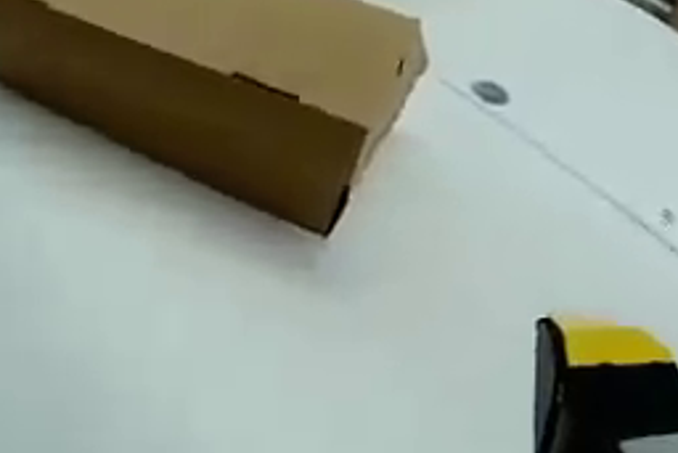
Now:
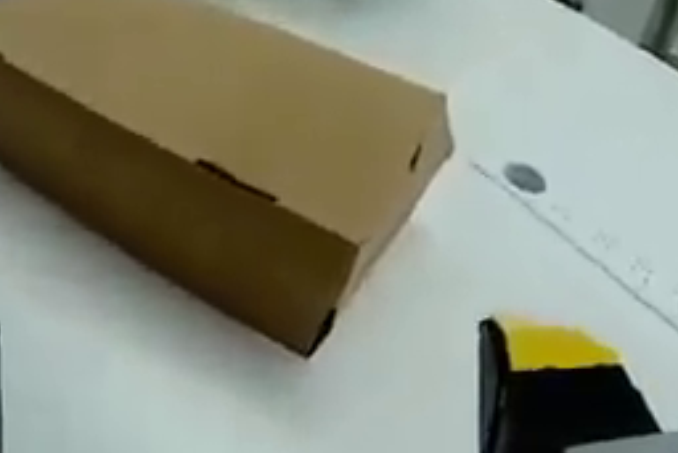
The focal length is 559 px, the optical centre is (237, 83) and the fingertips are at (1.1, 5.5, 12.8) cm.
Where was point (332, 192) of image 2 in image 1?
[342, 91]
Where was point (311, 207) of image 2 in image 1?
[326, 103]
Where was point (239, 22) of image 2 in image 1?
out of view
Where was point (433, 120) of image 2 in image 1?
[410, 39]
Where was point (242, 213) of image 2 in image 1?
[269, 114]
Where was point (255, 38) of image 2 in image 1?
out of view
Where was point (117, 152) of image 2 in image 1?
[152, 78]
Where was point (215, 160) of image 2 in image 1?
[246, 72]
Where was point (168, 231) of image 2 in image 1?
[199, 142]
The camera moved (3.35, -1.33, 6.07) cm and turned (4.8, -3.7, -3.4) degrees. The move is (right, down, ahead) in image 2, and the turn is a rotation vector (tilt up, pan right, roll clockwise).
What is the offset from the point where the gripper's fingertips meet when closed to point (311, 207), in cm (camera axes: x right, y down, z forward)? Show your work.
Same point in image 1: (326, 103)
Lens distortion: small
Without the rotation = (326, 103) rotated by (-4.8, 3.7, 3.4) degrees = (361, 157)
Shift in x = 361 - 311 = 50 px
Pixels from centre = 361 - 237 = 124 px
Depth = (focal length * move right - pixels from centre * move ahead) / shift = (559 * 3.35 - 124 * 6.07) / 50 = (1872.65 - 752.68) / 50 = 1119.97 / 50 = 22.4 cm
Right of the camera = (x - centre x) * depth / focal length = (311 - 237) * 22.4 / 559 = 3.0 cm
Down from the camera = (y - centre y) * depth / focal length = (207 - 83) * 22.4 / 559 = 5.0 cm
Offset = (right, down, depth) - fingertips = (3.0, 5.0, 22.4) - (1.1, 5.5, 12.8) = (1.9, -0.5, 9.6) cm
If I closed now, would that point be between the fingertips? no
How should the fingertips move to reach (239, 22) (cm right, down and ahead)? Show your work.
Same point in image 1: out of view, so can't triangulate
Estimated depth ≈ 37.5 cm
Right of the camera = (x - centre x) * depth / focal length = (239 - 237) * 37.5 / 559 = 0.1 cm
Down from the camera = (y - centre y) * depth / focal length = (22 - 83) * 37.5 / 559 = -4.1 cm
Offset = (right, down, depth) - fingertips = (0.1, -4.1, 37.5) - (1.1, 5.5, 12.8) = (-1.0, -9.6, 24.7) cm
If I closed now, would that point be between the fingertips? no
